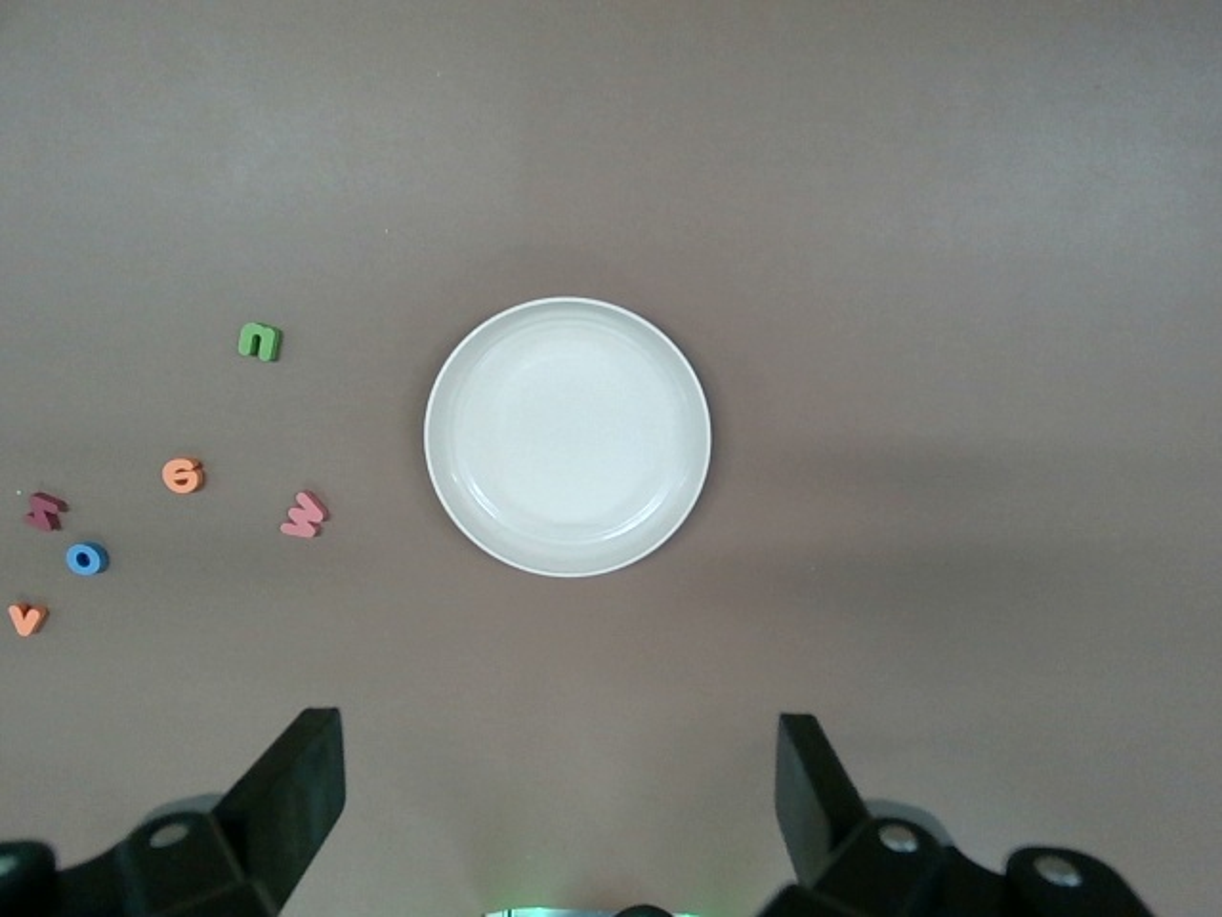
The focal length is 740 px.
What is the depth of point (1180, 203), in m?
0.498
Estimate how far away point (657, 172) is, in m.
0.493
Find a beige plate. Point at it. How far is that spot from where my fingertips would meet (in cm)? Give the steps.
Where the fingertips would meet: at (567, 730), depth: about 16.4 cm
Beige plate: at (566, 438), depth: about 53.3 cm
Forward = object depth - fingertip depth = 53.3 - 16.4 = 36.9 cm
Right of the fingertips: about -2.5 cm
Down from the fingertips: about -7.6 cm
Distance = sqrt(forward^2 + right^2 + down^2) = sqrt(36.9^2 + (-2.5)^2 + (-7.6)^2) = 37.8 cm
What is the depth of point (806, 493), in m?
0.546
